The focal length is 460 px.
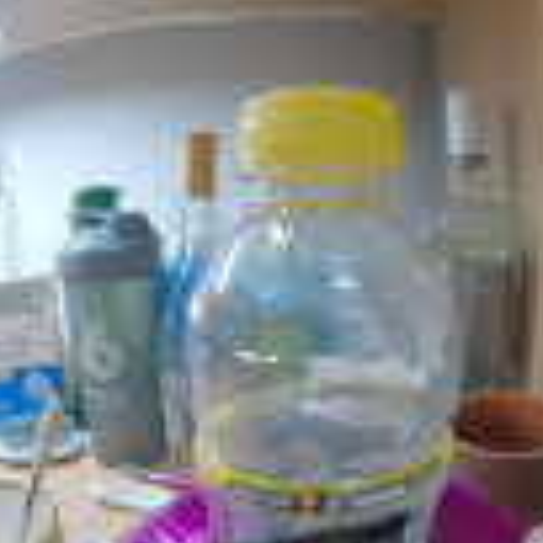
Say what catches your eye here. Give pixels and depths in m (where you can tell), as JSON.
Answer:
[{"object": "mug", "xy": [524, 455]}, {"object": "bottle", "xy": [316, 391], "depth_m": 0.079}]

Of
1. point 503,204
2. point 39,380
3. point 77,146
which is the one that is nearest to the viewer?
point 503,204

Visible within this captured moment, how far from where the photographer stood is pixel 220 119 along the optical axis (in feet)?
2.094

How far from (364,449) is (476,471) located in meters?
0.196

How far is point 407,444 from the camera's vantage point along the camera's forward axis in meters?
0.080

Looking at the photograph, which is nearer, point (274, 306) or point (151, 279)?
point (274, 306)

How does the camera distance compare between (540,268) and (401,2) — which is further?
(401,2)

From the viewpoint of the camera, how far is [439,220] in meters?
0.352

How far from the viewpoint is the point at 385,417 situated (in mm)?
79

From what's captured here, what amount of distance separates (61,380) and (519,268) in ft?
1.484

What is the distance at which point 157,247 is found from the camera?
0.383m

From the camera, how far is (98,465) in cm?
38.9

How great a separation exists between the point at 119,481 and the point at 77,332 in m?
0.135

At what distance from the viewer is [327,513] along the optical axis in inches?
3.10

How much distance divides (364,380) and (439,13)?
0.548m

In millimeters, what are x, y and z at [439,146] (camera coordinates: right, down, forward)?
(238, -183, 624)

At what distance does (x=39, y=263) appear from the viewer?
676 millimetres

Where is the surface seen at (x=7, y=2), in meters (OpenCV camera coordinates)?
(-0.287, -0.283, 0.364)
